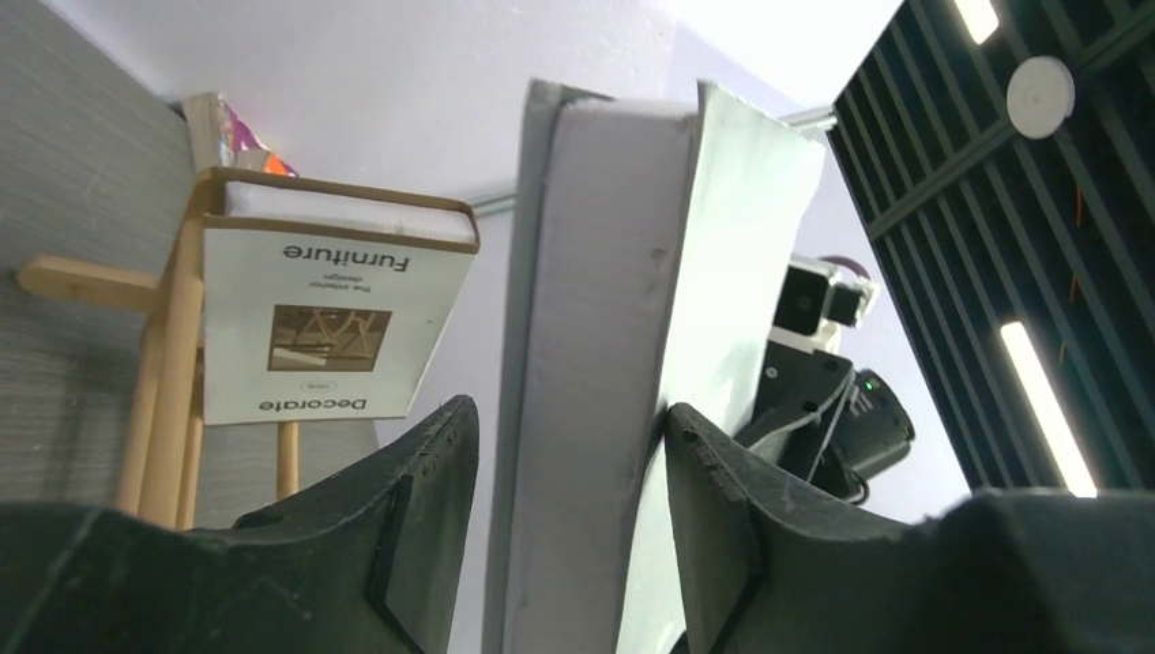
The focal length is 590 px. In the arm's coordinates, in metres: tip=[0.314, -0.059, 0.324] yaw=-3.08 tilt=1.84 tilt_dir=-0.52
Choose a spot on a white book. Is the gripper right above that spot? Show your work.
White book: pixel (338, 259)
Where the gripper would land: (567, 401)
Error right in the image: about -0.129 m
Error up in the image: about 0.196 m
Image right, in the arm's axes = (cos(yaw), sin(yaw)) = (cos(-3.08), sin(-3.08)) = (-0.998, -0.062)
Image up, in the arm's axes = (-sin(yaw), cos(yaw)) = (0.062, -0.998)
Move = error right * image right + error up * image up = -0.129 * (-0.998, -0.062) + 0.196 * (0.062, -0.998) = (0.141, -0.188) m
New position = tip + move = (0.314, -0.059) + (0.141, -0.188) = (0.455, -0.247) m
Length of the move = sqrt(0.141^2 + (-0.188)^2) = 0.235 m
Lined up (within 0.02 m)? 0.235 >= 0.02, so no
